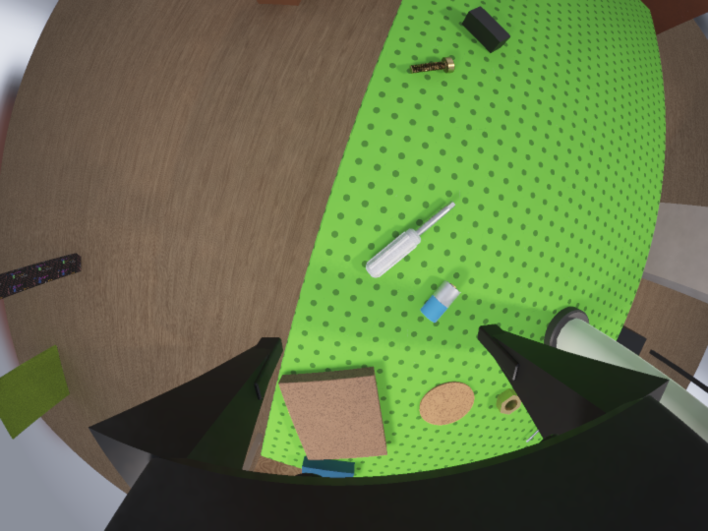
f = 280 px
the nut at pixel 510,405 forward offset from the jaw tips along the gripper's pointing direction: 0.213 metres.
